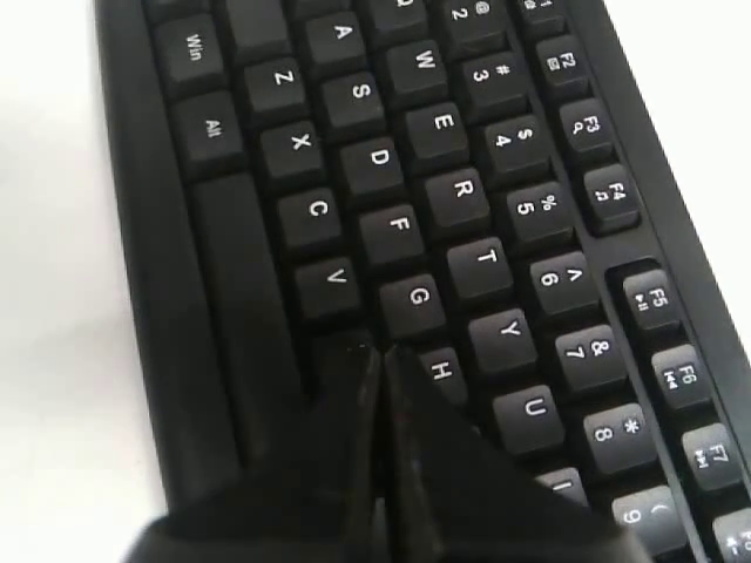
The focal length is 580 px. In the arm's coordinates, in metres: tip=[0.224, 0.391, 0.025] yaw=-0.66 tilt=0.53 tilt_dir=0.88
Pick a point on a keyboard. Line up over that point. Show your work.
Keyboard: pixel (437, 176)
Where the gripper would land: (377, 412)
Gap right in the picture ≈ 0.015 m
Gap up in the picture ≈ 0.059 m
Picture right, in the arm's axes = (cos(yaw), sin(yaw)) = (cos(-0.66), sin(-0.66)) = (0.790, -0.613)
Picture up, in the arm's axes = (-sin(yaw), cos(yaw)) = (0.613, 0.790)
Move = gap right · picture right + gap up · picture up = 0.015 · (0.790, -0.613) + 0.059 · (0.613, 0.790) = (0.048, 0.037) m
Target = tip + move = (0.224, 0.391) + (0.048, 0.037) = (0.272, 0.428) m
Distance to move = √(0.048² + 0.037²) = 0.061 m
Lined up before the move (within 0.02 m)? 0.061 ≥ 0.02, so no
